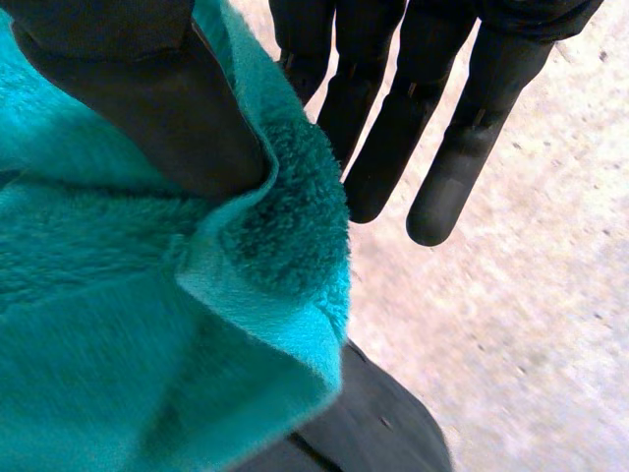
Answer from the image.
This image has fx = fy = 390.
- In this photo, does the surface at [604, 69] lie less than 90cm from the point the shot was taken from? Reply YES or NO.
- YES.
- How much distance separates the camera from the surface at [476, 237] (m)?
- 0.63m, roughly.
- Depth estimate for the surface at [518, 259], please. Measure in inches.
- That's 24in.
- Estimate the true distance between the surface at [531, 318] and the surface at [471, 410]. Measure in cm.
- ~21cm
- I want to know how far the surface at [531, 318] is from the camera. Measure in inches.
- Somewhere near 25in.
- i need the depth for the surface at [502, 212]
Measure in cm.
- I'd estimate 61cm.
